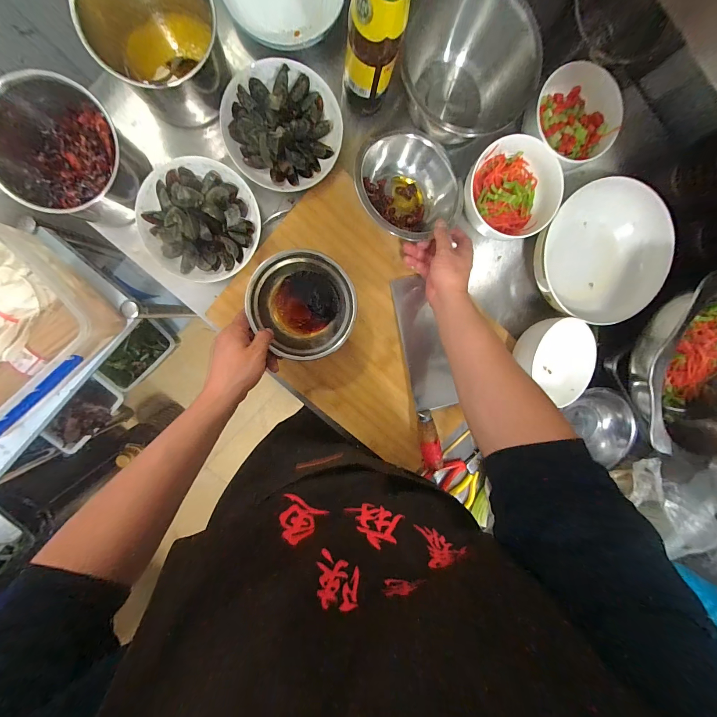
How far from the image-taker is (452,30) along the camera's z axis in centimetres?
43.8

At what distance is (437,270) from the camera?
0.442 m

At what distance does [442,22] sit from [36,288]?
2.642 feet

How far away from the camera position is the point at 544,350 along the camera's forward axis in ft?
1.945

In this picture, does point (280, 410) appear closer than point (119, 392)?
No

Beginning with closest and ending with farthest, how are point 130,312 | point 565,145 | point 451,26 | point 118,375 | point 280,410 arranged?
1. point 451,26
2. point 565,145
3. point 130,312
4. point 118,375
5. point 280,410

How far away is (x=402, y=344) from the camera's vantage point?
541mm

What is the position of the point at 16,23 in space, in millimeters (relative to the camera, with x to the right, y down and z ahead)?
(-514, -504, 478)

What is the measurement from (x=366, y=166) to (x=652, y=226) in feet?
1.587

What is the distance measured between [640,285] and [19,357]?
45.42 inches

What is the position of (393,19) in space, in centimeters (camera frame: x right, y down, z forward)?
(3.9, -37.0, 34.7)

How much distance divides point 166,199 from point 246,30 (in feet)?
0.869

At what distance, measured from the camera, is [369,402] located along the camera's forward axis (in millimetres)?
559

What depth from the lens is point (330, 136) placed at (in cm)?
48.6

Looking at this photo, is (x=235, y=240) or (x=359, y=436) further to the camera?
(x=359, y=436)

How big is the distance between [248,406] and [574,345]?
1168 millimetres

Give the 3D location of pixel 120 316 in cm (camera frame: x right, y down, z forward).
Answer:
(-51.5, -9.0, 68.7)

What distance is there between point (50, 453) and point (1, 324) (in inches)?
20.23

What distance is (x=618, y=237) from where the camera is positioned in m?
0.551

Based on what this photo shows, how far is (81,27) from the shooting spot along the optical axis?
378 millimetres

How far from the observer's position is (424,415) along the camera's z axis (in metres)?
0.543

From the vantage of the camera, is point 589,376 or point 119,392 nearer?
point 589,376

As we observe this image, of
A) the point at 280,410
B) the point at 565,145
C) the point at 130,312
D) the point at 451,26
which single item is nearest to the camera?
the point at 451,26
